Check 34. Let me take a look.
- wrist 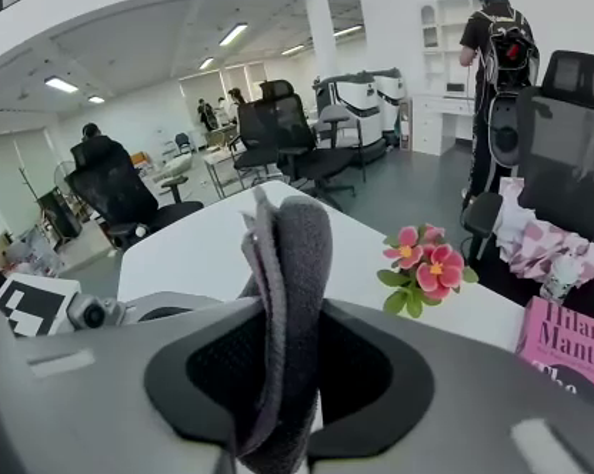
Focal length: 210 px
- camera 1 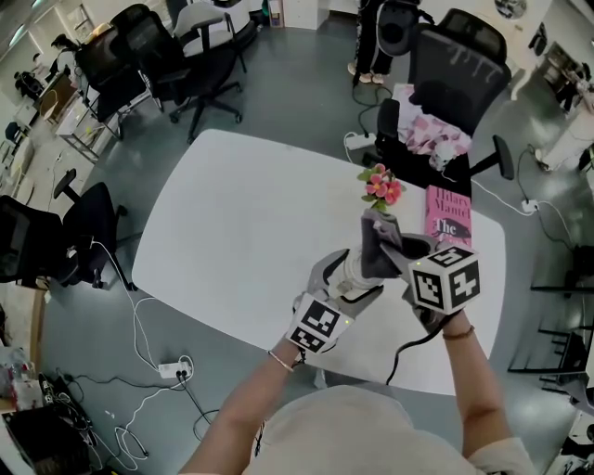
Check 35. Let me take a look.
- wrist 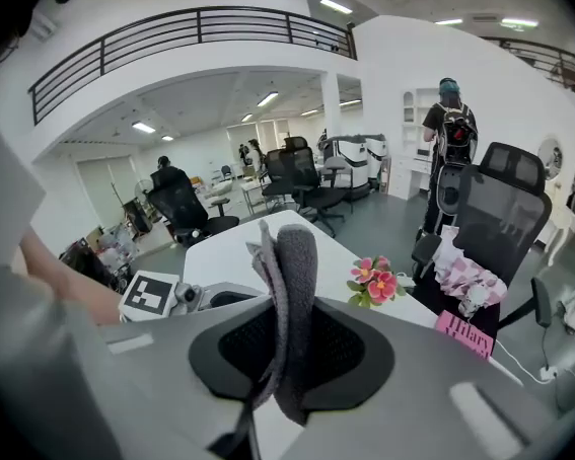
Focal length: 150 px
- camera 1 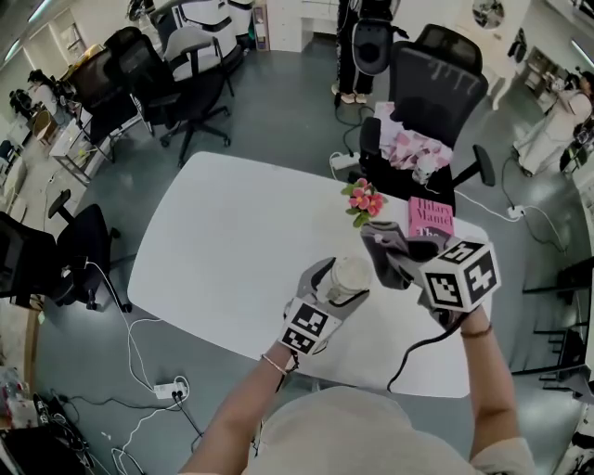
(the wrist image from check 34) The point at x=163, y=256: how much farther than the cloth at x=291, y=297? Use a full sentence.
Along the viewing axis, the point at x=163, y=256 lies beyond the cloth at x=291, y=297 by 1.5 feet.
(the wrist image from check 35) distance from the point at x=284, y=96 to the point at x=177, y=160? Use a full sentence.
distance from the point at x=284, y=96 to the point at x=177, y=160 is roughly 13.2 feet
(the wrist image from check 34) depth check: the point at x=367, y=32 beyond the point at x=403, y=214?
Yes
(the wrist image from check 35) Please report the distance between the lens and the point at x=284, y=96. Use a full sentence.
The distance from the camera to the point at x=284, y=96 comes out to 12.1 feet.
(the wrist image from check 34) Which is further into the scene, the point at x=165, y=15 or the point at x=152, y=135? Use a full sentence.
Between the point at x=165, y=15 and the point at x=152, y=135, the more distant from the lens is the point at x=152, y=135.
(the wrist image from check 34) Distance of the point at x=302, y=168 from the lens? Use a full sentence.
The distance from the camera to the point at x=302, y=168 is 5.3 feet.
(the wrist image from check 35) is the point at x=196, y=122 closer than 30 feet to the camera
Yes
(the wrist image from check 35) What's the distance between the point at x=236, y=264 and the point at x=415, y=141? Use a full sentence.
The straight-line distance between the point at x=236, y=264 and the point at x=415, y=141 is 10.6 feet.
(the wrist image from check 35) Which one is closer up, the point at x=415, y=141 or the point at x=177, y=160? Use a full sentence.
Comparing the point at x=415, y=141 with the point at x=177, y=160, the nearer to the camera is the point at x=415, y=141.
